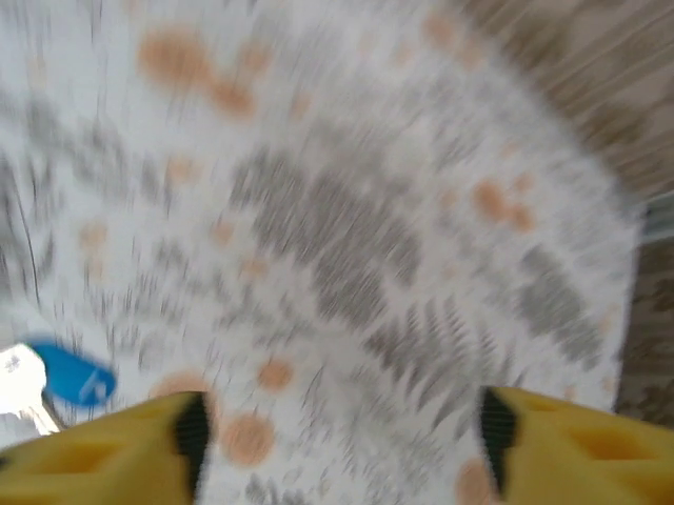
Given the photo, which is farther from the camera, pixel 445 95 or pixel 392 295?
pixel 445 95

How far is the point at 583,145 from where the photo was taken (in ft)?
1.602

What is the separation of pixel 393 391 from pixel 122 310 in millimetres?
179

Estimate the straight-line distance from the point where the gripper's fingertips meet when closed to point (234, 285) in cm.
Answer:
17.2

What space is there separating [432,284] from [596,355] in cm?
20.7

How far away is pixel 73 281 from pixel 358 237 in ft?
0.590

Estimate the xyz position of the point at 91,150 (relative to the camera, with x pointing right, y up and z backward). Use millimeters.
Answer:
(-143, 58, -233)

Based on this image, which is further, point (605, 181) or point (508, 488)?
point (605, 181)

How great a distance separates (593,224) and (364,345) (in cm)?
32.7

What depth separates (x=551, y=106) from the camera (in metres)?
0.476

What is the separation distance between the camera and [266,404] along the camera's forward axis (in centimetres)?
24.4

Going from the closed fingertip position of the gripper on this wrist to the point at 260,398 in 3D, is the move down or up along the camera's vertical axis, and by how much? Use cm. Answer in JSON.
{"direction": "down", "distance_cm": 5.1}

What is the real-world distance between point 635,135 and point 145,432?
0.593 metres

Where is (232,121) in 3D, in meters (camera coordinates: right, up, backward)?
(-0.073, 0.089, -0.279)

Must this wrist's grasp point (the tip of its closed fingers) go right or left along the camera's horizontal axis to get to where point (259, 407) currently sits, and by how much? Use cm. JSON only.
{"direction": "left", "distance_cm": 4.9}

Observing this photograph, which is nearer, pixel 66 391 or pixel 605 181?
pixel 66 391

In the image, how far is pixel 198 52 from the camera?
280 millimetres

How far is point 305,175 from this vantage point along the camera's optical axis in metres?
0.295

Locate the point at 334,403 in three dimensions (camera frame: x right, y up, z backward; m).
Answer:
(-0.004, -0.097, -0.263)

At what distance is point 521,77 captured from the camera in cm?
46.3

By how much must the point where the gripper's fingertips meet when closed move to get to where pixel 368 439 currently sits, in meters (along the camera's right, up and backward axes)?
(0.017, -0.087, -0.174)

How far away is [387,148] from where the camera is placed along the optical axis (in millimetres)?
338

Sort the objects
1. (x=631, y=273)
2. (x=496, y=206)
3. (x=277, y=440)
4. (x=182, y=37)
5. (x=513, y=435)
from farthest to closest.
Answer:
(x=631, y=273)
(x=496, y=206)
(x=182, y=37)
(x=277, y=440)
(x=513, y=435)

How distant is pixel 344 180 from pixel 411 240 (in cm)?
7.1

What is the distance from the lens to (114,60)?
252 millimetres

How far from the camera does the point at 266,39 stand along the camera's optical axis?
30.9cm

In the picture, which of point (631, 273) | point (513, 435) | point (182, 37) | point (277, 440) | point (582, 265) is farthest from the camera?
point (631, 273)
